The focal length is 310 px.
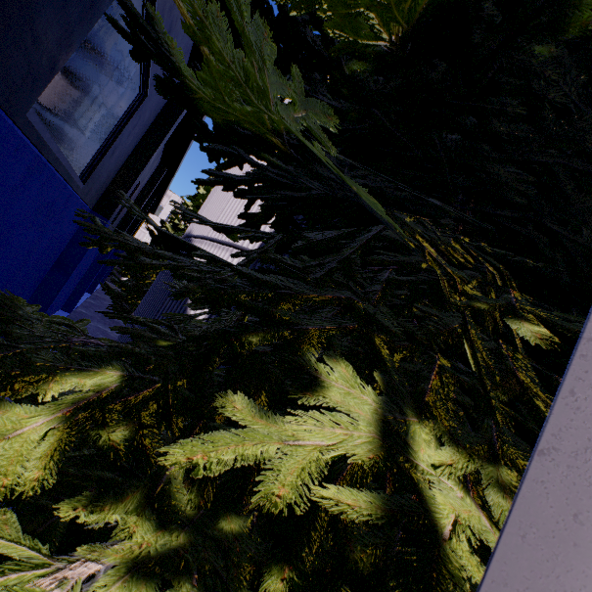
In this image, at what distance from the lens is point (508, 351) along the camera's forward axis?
2.51 m

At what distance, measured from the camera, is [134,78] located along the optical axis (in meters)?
6.06

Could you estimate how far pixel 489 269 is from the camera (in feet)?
10.3

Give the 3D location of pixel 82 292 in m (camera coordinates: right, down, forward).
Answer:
(-11.98, -0.21, 17.37)

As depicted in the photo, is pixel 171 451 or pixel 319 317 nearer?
pixel 171 451

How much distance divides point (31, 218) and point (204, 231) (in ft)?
13.5

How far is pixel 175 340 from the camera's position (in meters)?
3.14

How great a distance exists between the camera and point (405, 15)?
191 centimetres

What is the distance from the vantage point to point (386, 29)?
201cm

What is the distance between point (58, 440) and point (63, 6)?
3.62m

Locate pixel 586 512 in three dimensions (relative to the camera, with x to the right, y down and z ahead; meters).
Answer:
(0.42, 0.32, 0.47)

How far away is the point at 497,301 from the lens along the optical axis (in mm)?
2073

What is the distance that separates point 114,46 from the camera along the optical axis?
4.47 m

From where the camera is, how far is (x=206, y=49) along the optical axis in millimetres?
1395

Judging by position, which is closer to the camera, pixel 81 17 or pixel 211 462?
pixel 211 462

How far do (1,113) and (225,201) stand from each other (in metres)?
6.09

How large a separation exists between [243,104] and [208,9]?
1.47 ft

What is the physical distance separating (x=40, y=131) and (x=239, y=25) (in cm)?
399

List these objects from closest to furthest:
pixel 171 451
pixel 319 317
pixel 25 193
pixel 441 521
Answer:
pixel 171 451
pixel 441 521
pixel 319 317
pixel 25 193

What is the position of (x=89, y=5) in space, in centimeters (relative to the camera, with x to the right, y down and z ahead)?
(-207, -291, 309)

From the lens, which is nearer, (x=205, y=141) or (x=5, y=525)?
(x=5, y=525)

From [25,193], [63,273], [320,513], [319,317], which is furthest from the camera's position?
[63,273]

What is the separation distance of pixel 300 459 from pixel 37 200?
5908 mm
